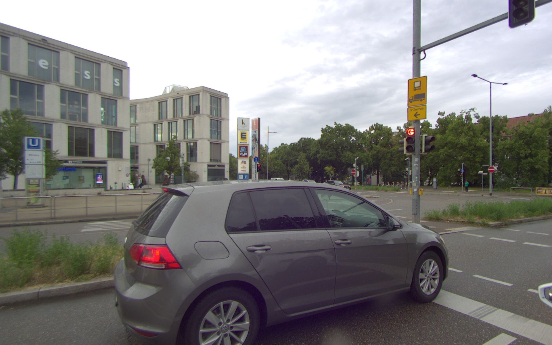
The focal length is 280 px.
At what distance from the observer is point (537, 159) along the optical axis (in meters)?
39.3

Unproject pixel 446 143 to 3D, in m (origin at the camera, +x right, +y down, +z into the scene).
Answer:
(29.06, -5.08, 49.00)

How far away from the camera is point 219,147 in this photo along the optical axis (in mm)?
51611

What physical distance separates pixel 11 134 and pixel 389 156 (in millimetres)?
56884

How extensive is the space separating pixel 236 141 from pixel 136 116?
29.2 m

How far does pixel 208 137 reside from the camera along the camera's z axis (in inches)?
1938

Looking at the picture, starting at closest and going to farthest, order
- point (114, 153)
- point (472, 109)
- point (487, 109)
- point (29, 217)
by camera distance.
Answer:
point (29, 217) < point (487, 109) < point (114, 153) < point (472, 109)

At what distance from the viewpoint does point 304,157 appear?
226 ft

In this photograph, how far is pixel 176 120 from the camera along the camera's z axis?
5124 cm

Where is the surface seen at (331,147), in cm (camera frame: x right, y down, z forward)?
(1135, -562, 6038)

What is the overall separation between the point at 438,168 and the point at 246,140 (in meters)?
36.9

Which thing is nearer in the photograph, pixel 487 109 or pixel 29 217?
pixel 29 217

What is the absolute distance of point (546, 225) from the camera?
962 cm

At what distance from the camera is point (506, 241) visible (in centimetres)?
683

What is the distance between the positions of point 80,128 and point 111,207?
983 inches

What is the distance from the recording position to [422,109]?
30.5ft

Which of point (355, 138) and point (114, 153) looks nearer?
point (114, 153)

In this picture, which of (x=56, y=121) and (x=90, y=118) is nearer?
(x=56, y=121)

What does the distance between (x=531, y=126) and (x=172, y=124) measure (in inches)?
2265

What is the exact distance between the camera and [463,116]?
49535mm

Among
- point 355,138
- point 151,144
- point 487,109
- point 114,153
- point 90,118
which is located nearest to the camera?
point 487,109

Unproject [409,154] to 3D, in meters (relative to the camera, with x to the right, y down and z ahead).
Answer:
(30.09, -4.37, 64.80)

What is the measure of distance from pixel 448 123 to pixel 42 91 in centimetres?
5935
